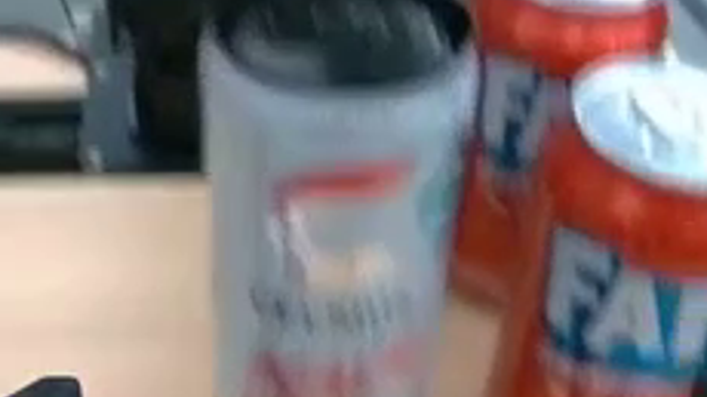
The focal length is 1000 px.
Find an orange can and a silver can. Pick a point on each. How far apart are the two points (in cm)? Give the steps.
Orange can: pixel (650, 296), depth ~ 24.2 cm
Silver can: pixel (327, 266), depth ~ 21.7 cm
Difference in the image plane ~ 8.0 cm
Depth difference = 24.2 - 21.7 = 2.5 cm
Straight-line distance = sqrt(difference in the image plane**2 + depth difference**2) = sqrt(8.0**2 + 2.5**2) = 8.4 cm
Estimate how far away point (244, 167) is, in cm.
21.1
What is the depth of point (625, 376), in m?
0.259
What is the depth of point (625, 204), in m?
0.235
